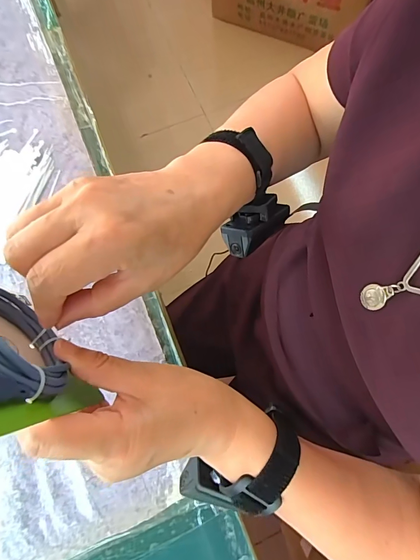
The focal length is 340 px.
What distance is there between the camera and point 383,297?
22.6 centimetres

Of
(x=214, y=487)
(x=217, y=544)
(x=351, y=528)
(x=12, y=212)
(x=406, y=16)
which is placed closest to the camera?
(x=406, y=16)

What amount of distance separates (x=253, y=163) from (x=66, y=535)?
14.20 inches

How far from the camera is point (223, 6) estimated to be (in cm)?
131.1

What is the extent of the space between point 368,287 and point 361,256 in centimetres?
2.3

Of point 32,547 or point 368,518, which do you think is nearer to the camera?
point 368,518

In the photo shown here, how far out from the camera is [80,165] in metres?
0.41

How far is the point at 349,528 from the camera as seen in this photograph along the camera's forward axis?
229 millimetres

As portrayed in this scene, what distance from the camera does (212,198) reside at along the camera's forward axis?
22.6cm

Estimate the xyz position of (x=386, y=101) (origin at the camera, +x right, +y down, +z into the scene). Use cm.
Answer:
(11.0, -11.0, 19.9)

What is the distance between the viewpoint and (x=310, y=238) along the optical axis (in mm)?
384

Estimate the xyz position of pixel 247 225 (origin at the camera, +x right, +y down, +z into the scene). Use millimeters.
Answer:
(34, -47, 290)

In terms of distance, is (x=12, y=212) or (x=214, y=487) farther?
(x=12, y=212)

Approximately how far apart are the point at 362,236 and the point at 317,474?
0.18 meters

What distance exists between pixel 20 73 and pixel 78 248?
0.41m

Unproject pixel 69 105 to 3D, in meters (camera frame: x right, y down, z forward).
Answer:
(-0.166, -0.213, 0.432)

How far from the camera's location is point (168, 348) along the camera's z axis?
356 mm

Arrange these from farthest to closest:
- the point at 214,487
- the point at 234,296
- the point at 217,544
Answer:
1. the point at 234,296
2. the point at 217,544
3. the point at 214,487

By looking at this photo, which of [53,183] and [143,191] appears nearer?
[143,191]

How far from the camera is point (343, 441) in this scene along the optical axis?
35.7 cm

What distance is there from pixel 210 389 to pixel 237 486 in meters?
0.07

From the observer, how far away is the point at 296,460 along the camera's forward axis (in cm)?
22.8

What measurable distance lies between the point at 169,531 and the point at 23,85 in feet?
1.71
